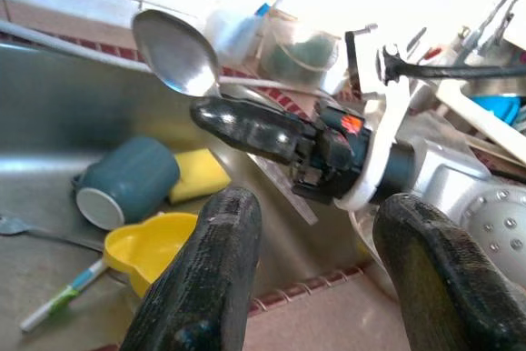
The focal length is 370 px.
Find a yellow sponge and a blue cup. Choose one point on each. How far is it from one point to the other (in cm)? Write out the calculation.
Yellow sponge: pixel (203, 175), depth ~ 50.3 cm
Blue cup: pixel (120, 189), depth ~ 36.9 cm
Difference across the image ~ 5.3 cm
Depth difference = 50.3 - 36.9 = 13.4 cm
Straight-line distance = sqrt(difference across the image**2 + depth difference**2) = sqrt(5.3**2 + 13.4**2) = 14.4 cm
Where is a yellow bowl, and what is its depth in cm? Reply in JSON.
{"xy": [140, 249], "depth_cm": 34.7}
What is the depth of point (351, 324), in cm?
23.4
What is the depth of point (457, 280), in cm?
6.4
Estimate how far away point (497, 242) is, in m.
0.206
